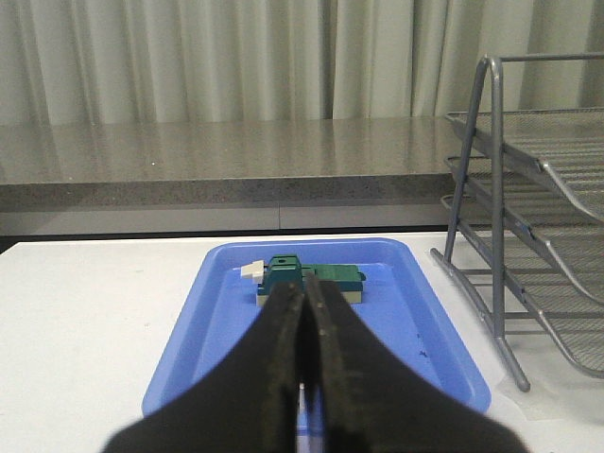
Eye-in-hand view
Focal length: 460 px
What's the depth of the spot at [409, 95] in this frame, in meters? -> 1.174 meters, roughly.
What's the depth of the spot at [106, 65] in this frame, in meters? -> 1.162 meters, roughly.
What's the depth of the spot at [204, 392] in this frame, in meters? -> 0.073 meters, roughly.
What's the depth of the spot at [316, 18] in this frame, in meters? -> 1.092 meters, roughly.
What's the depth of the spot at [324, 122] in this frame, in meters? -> 1.161 meters, roughly.
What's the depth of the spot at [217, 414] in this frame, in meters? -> 0.067 meters, roughly.
